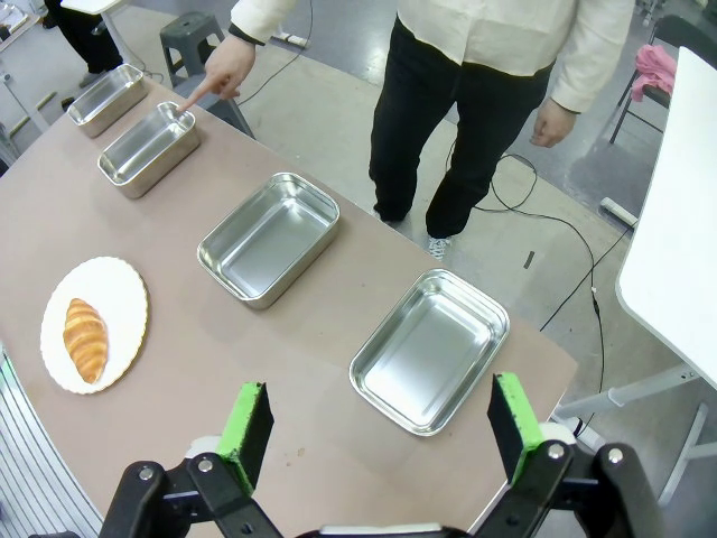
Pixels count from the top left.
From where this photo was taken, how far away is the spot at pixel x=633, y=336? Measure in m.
1.367
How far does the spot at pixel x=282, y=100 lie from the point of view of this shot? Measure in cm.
202.8
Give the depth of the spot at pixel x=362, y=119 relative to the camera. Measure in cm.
193.0
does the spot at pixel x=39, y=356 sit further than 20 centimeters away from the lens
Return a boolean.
true
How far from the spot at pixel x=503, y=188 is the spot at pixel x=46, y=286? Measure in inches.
66.8
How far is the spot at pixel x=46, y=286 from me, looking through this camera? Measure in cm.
57.0
